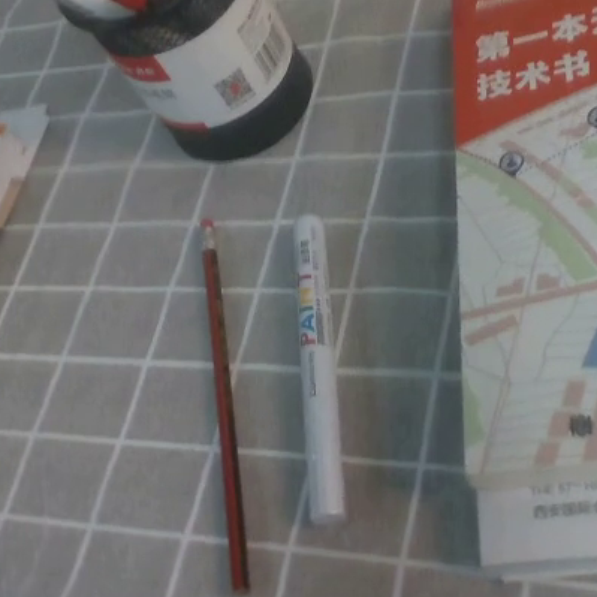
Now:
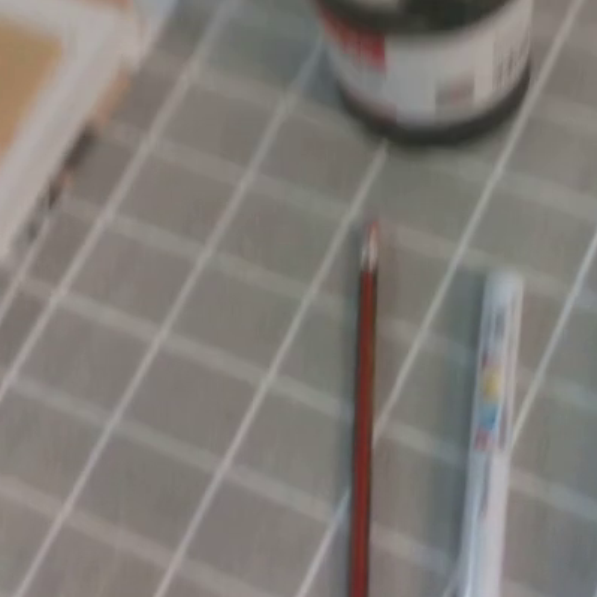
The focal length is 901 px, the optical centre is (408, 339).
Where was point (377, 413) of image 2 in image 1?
[232, 358]
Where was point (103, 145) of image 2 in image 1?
[8, 238]
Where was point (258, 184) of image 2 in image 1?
[121, 227]
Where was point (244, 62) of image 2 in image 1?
[102, 148]
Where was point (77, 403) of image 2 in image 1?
[7, 428]
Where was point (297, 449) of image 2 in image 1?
[174, 406]
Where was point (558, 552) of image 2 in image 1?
[387, 414]
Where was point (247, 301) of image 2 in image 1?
[123, 312]
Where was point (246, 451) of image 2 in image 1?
[136, 420]
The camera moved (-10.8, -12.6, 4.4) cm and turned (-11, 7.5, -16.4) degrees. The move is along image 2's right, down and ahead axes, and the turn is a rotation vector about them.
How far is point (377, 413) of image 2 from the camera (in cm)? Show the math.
Match in image 1: (232, 358)
Lens distortion: small
Without the rotation = (232, 358) rotated by (11, -7.5, 16.4) degrees = (129, 112)
Disparity in y = 112 - 413 = -301 px
Pixels from centre = 112 - 339 = -227 px
Depth = (focal length · move down - pixels from centre · move ahead) / disparity = (901 · (-12.6) - (-227) · 4.4) / (-301) = (-11352.6 - (-998.8)) / (-301) = -10353.8 / (-301) = 34.4 cm
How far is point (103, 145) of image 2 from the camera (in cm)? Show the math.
Match in image 1: (8, 238)
Lens distortion: small
Without the rotation = (8, 238) rotated by (11, -7.5, 16.4) degrees = (-91, -99)
Disparity in y = -99 - 145 = -244 px
Pixels from centre = -99 - 339 = -438 px
Depth = (focal length · move down - pixels from centre · move ahead) / disparity = (901 · (-12.6) - (-438) · 4.4) / (-244) = (-11352.6 - (-1927.2)) / (-244) = -9425.4 / (-244) = 38.6 cm
